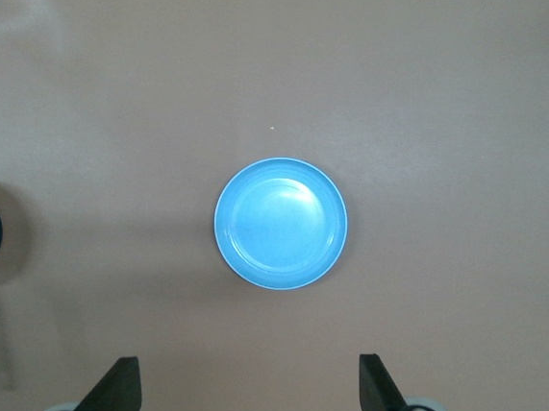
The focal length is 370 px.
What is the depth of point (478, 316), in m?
0.561
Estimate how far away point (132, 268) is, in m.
0.595
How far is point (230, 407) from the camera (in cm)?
60.5
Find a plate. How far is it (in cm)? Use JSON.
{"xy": [282, 212], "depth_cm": 56.2}
